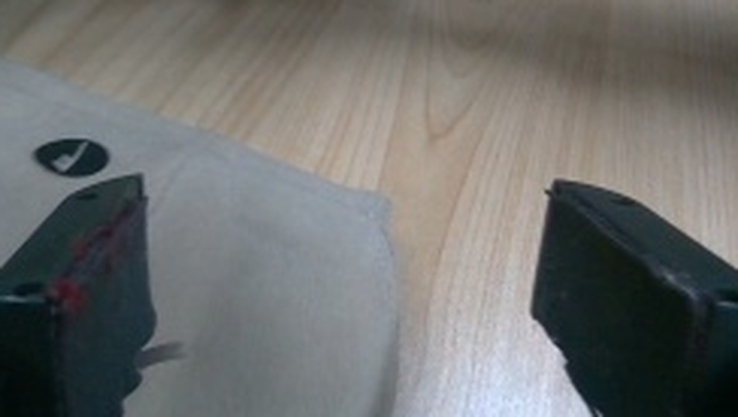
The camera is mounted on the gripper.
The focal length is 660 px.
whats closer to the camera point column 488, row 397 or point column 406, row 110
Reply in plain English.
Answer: Point column 488, row 397, by the look of it.
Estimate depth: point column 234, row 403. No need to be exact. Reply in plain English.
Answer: Looks like 108 mm.
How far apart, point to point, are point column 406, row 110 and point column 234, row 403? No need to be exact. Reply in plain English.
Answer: Approximately 116 mm.
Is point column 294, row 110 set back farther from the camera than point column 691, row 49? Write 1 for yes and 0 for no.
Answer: 0
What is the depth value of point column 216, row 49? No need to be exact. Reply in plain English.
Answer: Its depth is about 200 mm.
